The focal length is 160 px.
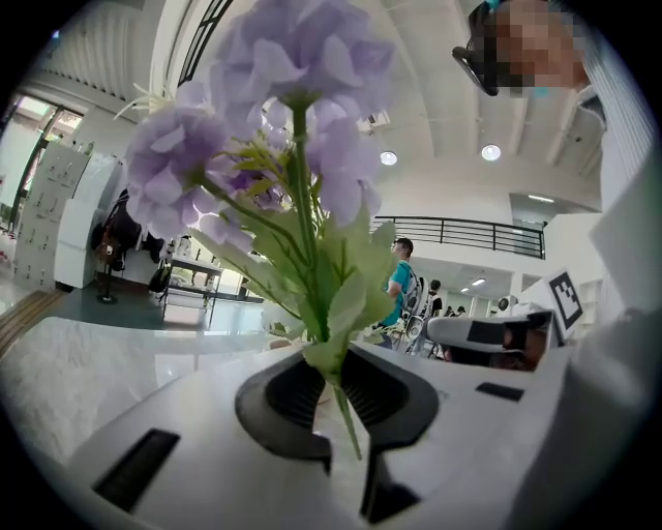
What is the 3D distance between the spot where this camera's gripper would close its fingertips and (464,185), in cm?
599.2

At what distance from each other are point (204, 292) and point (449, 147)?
7479mm

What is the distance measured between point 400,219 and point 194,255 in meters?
5.292

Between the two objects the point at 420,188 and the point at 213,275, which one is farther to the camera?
the point at 420,188

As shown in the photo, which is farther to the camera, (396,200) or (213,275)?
(396,200)

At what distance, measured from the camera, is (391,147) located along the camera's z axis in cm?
434.3

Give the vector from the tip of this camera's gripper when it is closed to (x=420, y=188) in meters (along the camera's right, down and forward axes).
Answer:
(2.937, -2.538, 4.286)

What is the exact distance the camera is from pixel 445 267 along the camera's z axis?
4.087 m

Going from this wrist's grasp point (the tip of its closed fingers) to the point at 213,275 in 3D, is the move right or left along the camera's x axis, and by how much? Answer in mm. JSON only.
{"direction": "left", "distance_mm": 1802}

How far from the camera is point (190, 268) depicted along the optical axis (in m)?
1.658

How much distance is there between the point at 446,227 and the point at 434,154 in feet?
8.899

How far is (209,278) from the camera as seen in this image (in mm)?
2078

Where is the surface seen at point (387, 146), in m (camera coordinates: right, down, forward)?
(1.921, -3.999, 4.350)

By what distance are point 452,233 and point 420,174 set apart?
2304 millimetres

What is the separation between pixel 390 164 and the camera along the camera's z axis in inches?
166.97

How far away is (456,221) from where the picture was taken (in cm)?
371.2

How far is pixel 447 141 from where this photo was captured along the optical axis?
3.500m

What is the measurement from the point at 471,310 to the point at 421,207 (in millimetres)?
4270

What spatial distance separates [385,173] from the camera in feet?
16.787

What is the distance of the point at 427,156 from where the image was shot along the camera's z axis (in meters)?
4.214

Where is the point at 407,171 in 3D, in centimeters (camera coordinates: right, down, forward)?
(269.7, -329.7, 469.2)

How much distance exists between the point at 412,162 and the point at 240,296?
6858 millimetres

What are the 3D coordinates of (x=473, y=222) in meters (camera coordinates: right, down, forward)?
(4.067, -1.218, 3.441)

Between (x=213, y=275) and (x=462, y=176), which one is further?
(x=462, y=176)
